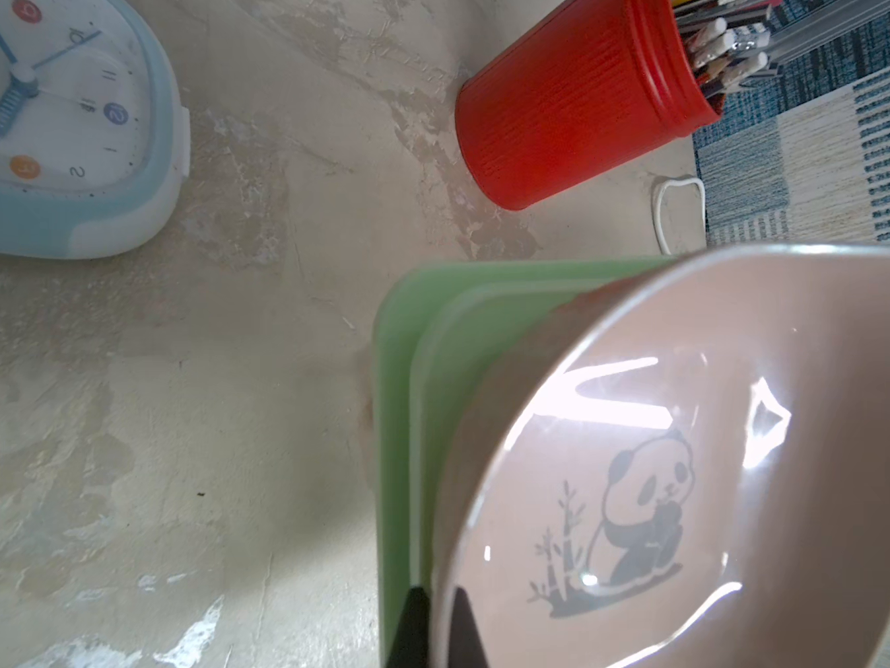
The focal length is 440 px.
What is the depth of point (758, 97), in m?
0.71
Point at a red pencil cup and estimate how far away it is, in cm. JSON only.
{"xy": [587, 95], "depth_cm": 27.5}
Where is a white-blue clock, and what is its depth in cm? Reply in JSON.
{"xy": [10, 119], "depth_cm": 14.8}
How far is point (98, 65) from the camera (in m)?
0.17
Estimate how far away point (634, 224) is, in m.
0.51
